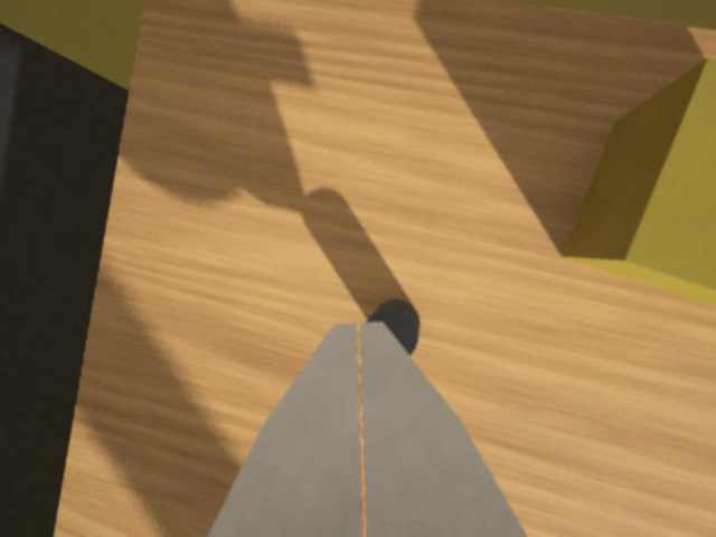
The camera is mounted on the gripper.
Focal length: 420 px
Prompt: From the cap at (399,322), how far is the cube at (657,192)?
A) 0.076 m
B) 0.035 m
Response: A

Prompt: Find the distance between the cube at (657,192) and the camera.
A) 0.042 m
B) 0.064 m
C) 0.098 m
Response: C

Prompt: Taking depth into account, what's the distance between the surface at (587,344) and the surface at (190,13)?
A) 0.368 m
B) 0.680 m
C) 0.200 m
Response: C

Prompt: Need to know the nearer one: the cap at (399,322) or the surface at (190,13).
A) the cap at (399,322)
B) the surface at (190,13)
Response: A

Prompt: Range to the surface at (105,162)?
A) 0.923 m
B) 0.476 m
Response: B

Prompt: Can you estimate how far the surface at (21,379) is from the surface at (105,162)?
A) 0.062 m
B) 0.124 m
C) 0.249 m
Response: C

